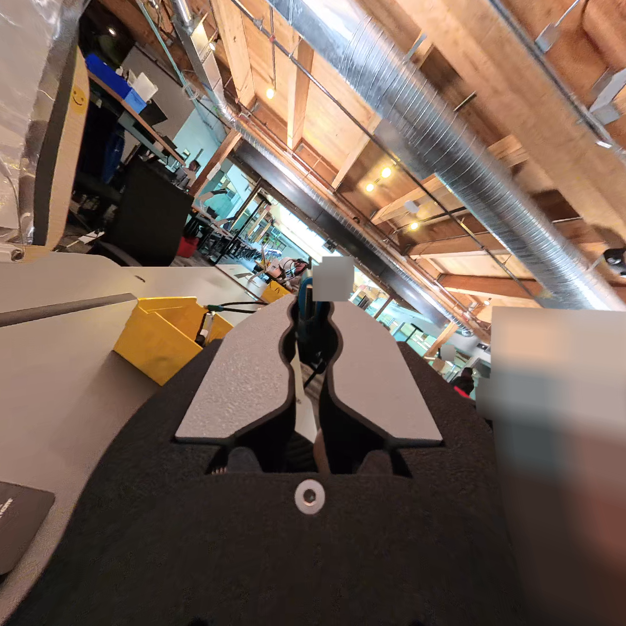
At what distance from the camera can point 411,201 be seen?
13.673 ft

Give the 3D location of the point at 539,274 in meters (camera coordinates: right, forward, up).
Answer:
(2.427, 2.811, 0.414)

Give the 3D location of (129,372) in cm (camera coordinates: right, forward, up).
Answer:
(-29.8, 42.7, -9.7)

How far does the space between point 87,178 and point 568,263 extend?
14.794ft

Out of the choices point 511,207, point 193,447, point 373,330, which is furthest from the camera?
point 511,207

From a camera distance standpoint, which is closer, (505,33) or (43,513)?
(43,513)

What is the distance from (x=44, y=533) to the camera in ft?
0.70

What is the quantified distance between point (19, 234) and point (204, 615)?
0.37m

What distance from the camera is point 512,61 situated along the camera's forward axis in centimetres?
175.2

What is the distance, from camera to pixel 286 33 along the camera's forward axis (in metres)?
3.27

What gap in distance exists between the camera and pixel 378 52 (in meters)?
1.98

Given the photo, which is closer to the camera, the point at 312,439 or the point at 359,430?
the point at 359,430

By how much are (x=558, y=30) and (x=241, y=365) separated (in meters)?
2.87

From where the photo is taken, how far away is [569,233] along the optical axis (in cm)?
293.6

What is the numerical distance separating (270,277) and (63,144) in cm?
408.3

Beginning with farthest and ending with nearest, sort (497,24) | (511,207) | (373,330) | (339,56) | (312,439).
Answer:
(511,207) > (339,56) > (497,24) > (312,439) > (373,330)

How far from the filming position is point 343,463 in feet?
1.38

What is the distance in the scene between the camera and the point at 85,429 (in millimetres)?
304

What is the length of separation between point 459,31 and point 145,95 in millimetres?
2169

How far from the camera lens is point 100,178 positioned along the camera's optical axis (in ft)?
8.20

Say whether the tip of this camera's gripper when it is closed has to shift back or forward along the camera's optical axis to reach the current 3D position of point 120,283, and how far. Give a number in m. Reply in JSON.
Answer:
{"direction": "forward", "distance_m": 0.526}

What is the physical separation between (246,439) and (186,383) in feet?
0.09

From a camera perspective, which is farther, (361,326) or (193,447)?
(361,326)

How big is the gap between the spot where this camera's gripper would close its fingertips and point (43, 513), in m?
0.28

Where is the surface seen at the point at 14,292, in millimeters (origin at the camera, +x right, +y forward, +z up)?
(-462, 406, 32)

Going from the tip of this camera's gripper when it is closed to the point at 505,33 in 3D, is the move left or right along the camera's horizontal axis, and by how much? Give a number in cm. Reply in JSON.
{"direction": "right", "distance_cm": 124.8}

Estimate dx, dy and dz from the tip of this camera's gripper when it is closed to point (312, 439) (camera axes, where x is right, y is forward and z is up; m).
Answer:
(0.001, 0.513, -0.325)
